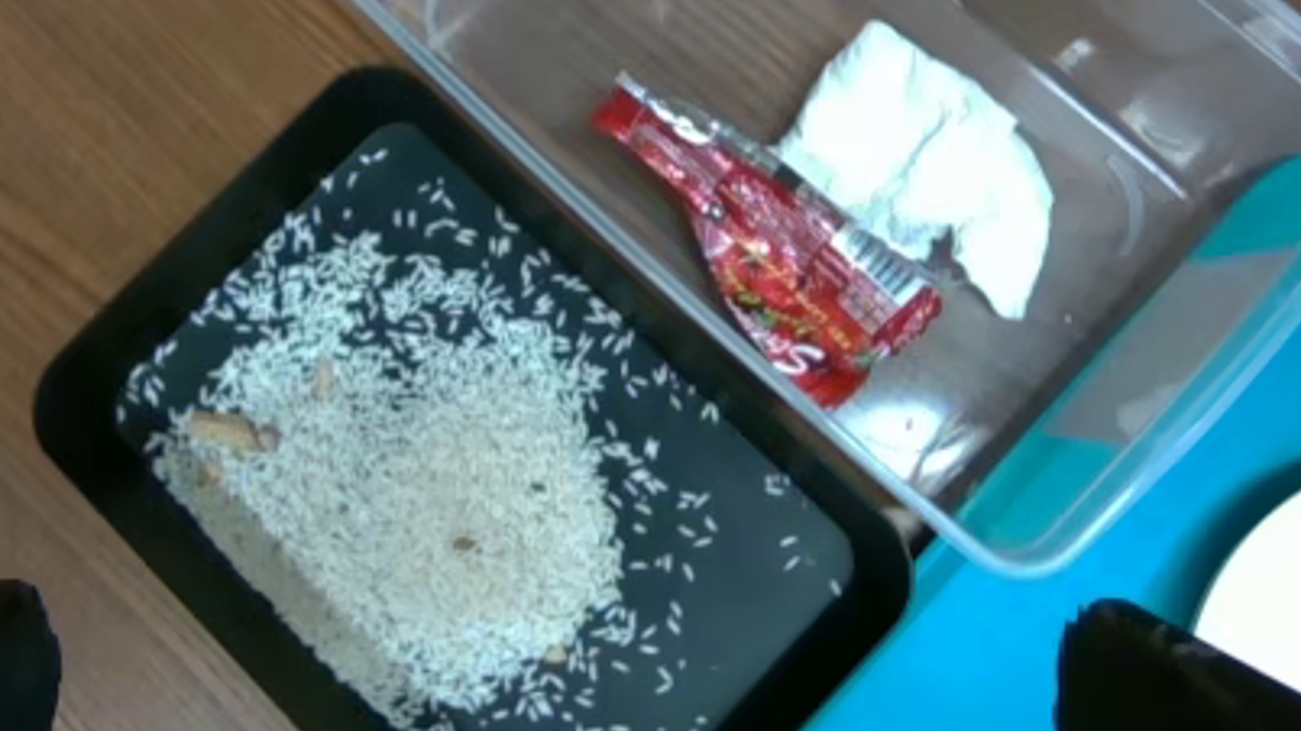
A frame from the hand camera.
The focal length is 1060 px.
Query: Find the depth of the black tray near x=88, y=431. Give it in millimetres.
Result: Roughly 403 millimetres
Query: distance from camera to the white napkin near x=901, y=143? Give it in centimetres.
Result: Roughly 37.2 centimetres
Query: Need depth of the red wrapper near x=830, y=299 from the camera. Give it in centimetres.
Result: Roughly 36.3 centimetres
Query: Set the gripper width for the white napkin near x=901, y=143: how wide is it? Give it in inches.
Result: Roughly 2.4 inches
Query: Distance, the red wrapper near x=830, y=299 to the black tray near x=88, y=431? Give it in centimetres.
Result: Roughly 28.2 centimetres
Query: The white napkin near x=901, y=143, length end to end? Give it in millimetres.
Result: Roughly 98 millimetres
